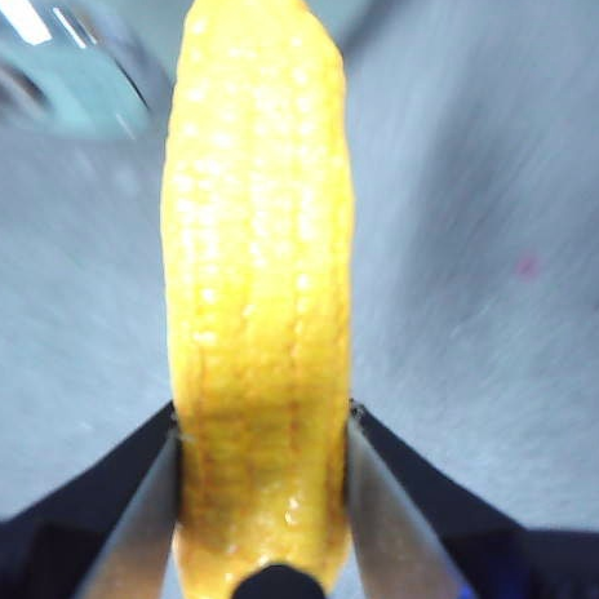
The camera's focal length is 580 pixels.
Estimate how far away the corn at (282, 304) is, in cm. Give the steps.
Physical size ≈ 3.4 cm
Edges: (168, 304), (349, 304)
Apparent size = 349 - 168 = 181 px
Distance from the camera = focal length · physical size / apparent size = 580 · 3.4 / 181 = 10.9 cm
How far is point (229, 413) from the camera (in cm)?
10.7
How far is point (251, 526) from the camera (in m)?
0.111
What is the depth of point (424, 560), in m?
0.081
